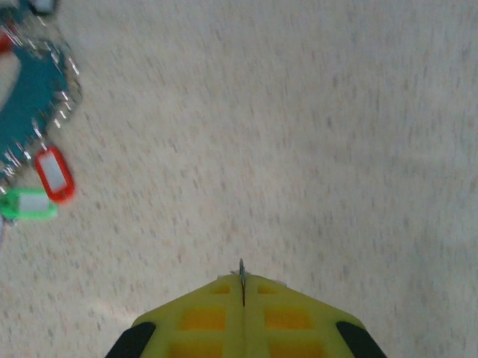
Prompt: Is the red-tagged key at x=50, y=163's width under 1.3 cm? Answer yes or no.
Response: No.

